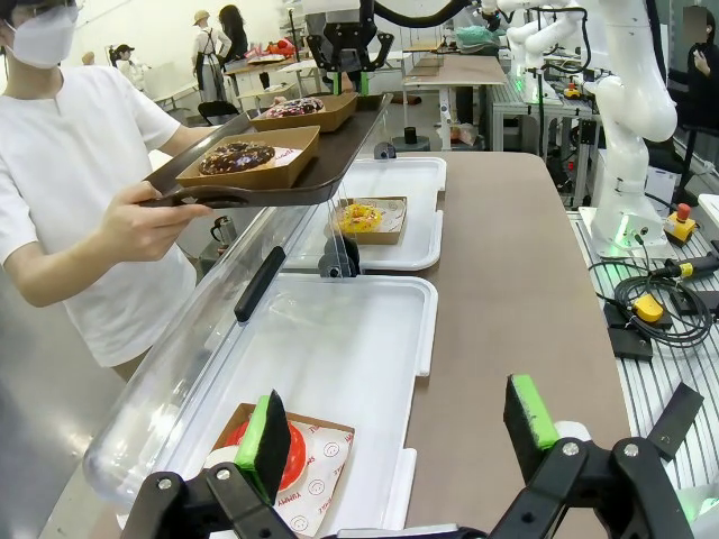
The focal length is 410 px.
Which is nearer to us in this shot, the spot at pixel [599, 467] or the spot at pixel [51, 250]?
The spot at pixel [599, 467].
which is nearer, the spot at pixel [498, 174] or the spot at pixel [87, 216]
The spot at pixel [87, 216].
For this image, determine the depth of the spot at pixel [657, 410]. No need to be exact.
About 52 cm.
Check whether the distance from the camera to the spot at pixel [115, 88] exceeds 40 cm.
Yes.
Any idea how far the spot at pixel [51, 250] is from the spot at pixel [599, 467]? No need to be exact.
About 68 cm.
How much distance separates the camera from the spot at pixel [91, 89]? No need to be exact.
About 53 cm.
